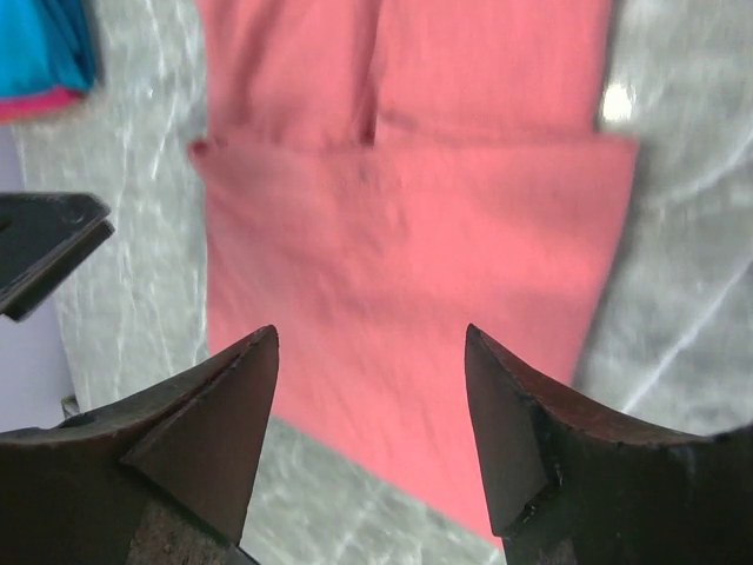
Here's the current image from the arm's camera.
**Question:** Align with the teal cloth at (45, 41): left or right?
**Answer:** Left

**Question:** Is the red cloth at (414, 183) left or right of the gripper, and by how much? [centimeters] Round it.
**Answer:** 2 cm to the right

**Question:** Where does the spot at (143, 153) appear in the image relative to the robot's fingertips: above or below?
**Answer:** Above

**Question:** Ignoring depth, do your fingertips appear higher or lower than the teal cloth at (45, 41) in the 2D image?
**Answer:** Lower

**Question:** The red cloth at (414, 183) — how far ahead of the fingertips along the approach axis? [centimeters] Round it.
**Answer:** Roughly 10 cm

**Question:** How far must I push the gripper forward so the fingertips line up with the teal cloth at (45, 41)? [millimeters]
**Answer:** Roughly 281 mm

